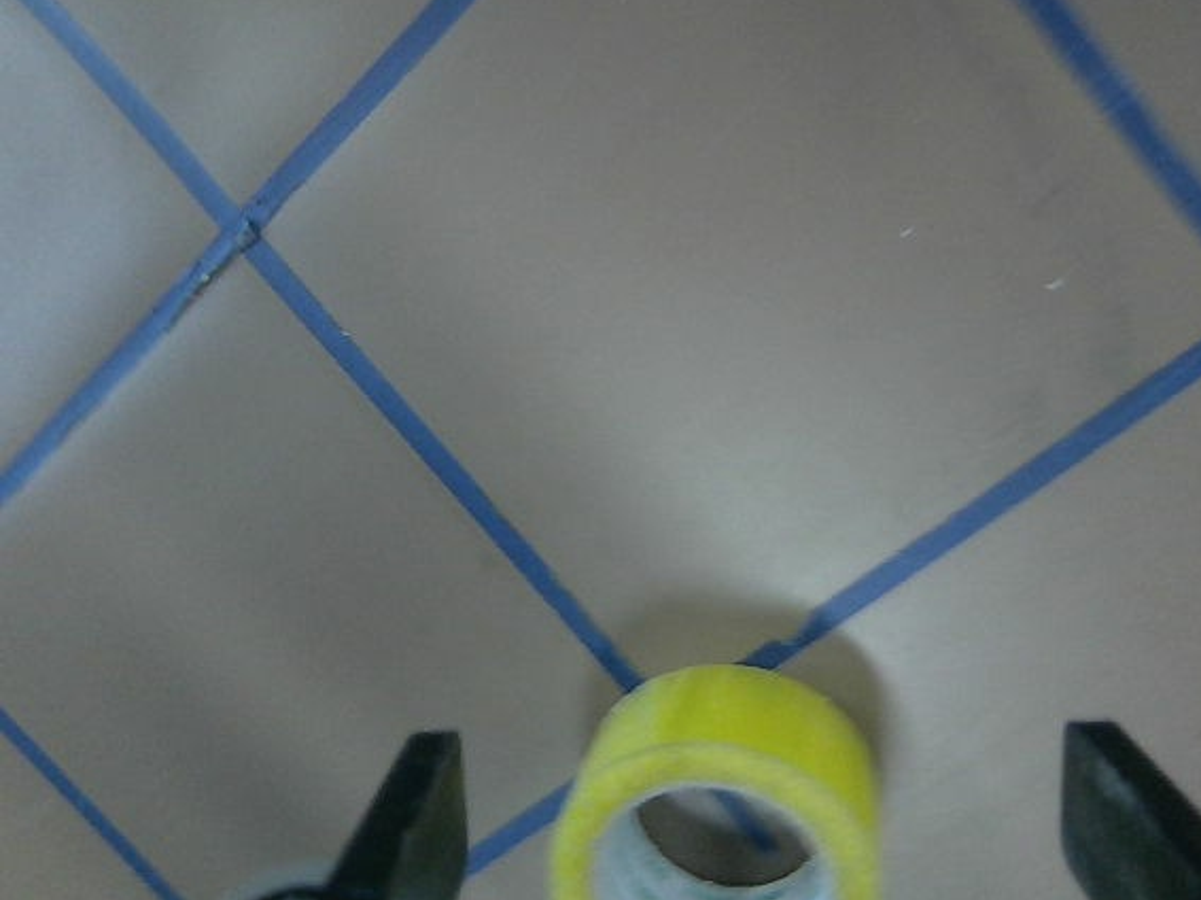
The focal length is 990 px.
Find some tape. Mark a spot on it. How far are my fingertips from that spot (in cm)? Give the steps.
Where the fingertips would meet: at (755, 750), depth ≈ 16.0 cm
Tape: at (747, 733), depth ≈ 32.0 cm
Ahead = object depth − fingertip depth = 32.0 − 16.0 = 16.0 cm
Right of the fingertips ≈ 0.9 cm
Down from the fingertips ≈ 5.2 cm
Distance = √(ahead² + right² + down²) = √(16.0² + 0.9² + 5.2²) = 16.8 cm
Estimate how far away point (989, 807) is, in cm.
35.5
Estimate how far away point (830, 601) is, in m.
0.34
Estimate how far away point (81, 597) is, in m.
0.40
